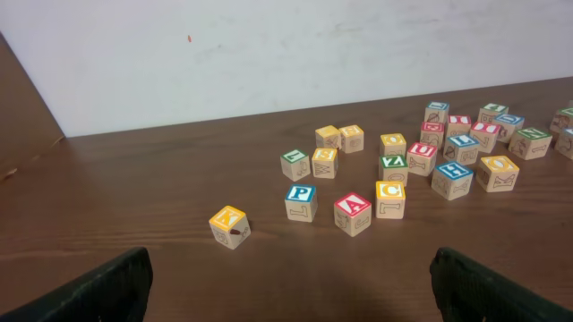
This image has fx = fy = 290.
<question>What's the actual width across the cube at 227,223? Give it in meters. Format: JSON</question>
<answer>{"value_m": 0.045}</answer>
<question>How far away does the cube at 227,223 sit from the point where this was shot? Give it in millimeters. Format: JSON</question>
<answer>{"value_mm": 308}</answer>
